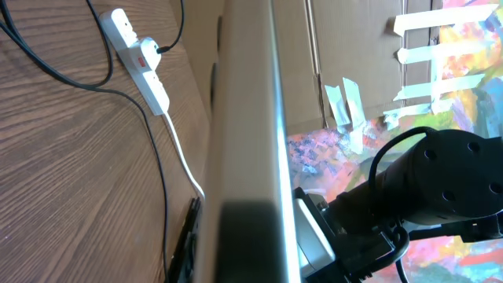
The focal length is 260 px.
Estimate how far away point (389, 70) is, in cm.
93.7
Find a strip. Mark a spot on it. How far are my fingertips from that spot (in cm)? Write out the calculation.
Where the fingertips would meet: pixel (249, 232), depth ≈ 9.5 cm
Strip: pixel (437, 87), depth ≈ 97.2 cm
Forward = object depth - fingertip depth = 97.2 - 9.5 = 87.7 cm
Right of the fingertips ≈ 71.3 cm
Down from the fingertips ≈ -24.3 cm
Total distance = sqrt(forward^2 + right^2 + down^2) = sqrt(87.7^2 + 71.3^2 + (-24.3)^2) = 115.6 cm
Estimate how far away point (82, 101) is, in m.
0.340
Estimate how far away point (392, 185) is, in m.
0.196
